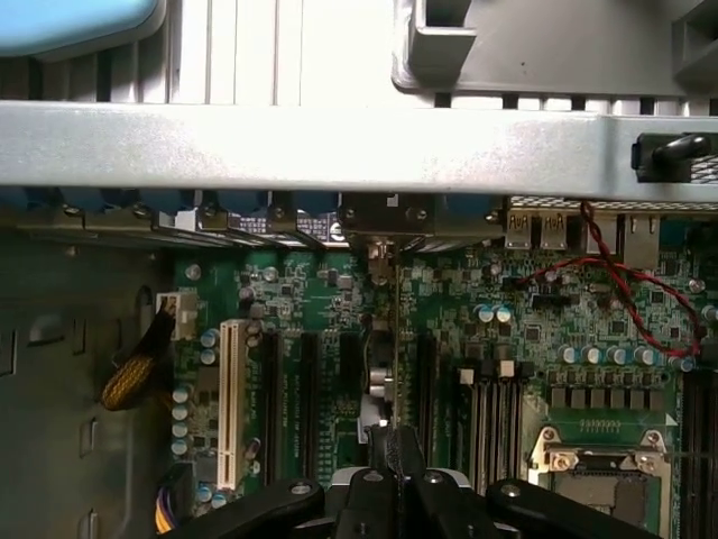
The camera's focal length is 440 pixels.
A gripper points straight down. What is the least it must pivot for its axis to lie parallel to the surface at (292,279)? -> 85 deg
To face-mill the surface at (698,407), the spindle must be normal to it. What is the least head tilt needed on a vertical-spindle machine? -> 9 deg
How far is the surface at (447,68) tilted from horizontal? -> 90 deg
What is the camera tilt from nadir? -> 6 deg
